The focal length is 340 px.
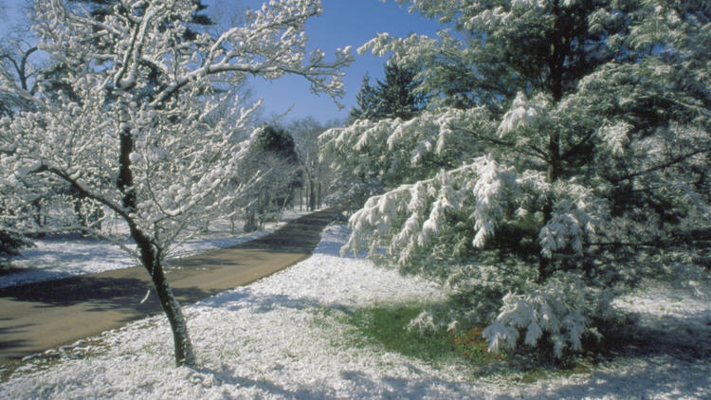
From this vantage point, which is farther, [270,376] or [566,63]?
[566,63]

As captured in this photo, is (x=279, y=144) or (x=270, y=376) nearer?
(x=270, y=376)

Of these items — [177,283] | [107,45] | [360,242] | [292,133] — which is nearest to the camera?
[360,242]

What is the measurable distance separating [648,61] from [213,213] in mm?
6415

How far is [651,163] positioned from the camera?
5.62 m

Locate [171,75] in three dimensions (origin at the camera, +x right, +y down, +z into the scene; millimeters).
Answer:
(-2627, -1776, 4785)

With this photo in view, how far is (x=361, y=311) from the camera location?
26.5 feet

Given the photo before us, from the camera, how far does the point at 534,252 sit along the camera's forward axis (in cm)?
552

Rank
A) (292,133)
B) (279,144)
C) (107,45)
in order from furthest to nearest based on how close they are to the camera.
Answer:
(292,133), (279,144), (107,45)

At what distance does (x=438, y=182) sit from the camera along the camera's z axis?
4.93m

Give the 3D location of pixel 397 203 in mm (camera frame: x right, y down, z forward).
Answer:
(614, 48, 4891)

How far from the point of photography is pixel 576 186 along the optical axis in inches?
180

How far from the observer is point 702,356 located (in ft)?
19.2

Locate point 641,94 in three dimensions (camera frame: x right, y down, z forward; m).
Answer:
(4.22, -1.56, 4.96)

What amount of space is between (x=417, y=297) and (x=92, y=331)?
738 centimetres

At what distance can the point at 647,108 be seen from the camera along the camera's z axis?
5.20m

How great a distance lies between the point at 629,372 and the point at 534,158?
3865 mm

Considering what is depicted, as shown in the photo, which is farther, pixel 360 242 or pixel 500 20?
pixel 500 20

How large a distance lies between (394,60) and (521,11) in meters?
2.43

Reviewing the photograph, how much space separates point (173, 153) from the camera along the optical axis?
486cm

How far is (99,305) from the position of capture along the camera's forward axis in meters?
7.93

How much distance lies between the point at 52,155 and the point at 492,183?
487 centimetres

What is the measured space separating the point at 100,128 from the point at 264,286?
6.91 meters
